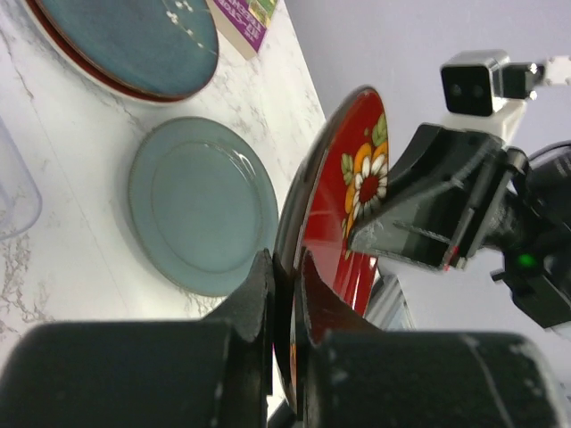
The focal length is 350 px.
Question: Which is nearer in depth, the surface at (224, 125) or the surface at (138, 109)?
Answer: surface at (138, 109)

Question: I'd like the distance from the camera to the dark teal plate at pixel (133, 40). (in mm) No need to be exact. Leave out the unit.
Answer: 378

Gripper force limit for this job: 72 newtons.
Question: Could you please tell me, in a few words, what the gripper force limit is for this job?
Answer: 72 newtons

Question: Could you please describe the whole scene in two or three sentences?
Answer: A gripper is holding a red plate or shallow dish with a painted flower on it, seen nearly edge-on above a white speckled surface. A round grey-green plate lies below it, with darker teal dishware at the upper left and part of a clear container at the left edge. A black and white robot arm or gripper also reaches in from the right.

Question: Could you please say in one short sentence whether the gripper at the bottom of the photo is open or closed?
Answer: The gripper is closed on the edge of the red dish.

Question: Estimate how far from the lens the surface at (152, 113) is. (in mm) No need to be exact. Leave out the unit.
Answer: 404

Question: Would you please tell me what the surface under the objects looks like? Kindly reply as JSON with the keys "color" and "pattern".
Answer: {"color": "white", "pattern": "grey speckles or veins"}

